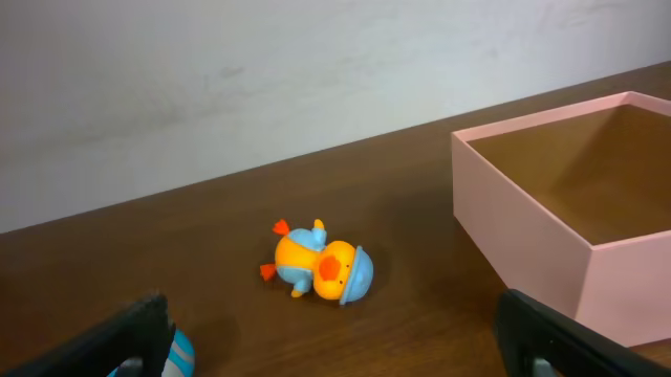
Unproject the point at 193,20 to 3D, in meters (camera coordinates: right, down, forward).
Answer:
(-0.211, -0.250, 0.498)

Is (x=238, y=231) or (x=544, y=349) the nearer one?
(x=544, y=349)

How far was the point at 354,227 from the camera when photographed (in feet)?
1.338

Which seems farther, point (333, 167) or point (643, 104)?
point (333, 167)

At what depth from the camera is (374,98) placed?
604mm

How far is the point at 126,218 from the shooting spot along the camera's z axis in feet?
1.793

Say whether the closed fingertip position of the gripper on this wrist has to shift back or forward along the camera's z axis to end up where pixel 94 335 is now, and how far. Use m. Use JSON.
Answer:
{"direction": "back", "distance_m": 0.027}

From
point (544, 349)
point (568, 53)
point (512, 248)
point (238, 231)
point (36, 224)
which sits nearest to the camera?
point (544, 349)

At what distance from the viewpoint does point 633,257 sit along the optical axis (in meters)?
0.197

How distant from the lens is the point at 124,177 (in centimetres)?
58.4

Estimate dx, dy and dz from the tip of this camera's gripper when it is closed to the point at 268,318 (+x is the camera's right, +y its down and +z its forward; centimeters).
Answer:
(-6.2, 8.6, 21.9)

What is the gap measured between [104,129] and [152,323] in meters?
0.577

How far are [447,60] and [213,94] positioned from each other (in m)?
0.403

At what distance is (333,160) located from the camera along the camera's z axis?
0.578m

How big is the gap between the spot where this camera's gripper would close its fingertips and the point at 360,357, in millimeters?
195

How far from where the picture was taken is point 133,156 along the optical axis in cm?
57.1

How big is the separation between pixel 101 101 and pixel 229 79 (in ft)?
0.651

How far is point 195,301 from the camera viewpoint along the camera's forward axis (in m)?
0.352

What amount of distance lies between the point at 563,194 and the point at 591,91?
37.3cm

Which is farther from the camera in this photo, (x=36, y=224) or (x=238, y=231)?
(x=36, y=224)

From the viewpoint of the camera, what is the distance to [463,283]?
12.04 inches

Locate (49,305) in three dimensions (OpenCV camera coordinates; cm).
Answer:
(-33.5, 13.5, 39.3)

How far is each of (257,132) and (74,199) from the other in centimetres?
33.8

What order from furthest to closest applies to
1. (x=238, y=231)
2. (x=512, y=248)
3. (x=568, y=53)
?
(x=568, y=53), (x=238, y=231), (x=512, y=248)

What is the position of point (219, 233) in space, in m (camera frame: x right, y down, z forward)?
(-0.157, 0.058, 0.456)

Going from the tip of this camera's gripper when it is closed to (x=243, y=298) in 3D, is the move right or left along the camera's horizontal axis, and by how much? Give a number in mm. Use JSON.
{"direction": "left", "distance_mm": 93}

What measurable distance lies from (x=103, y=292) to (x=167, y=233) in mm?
111
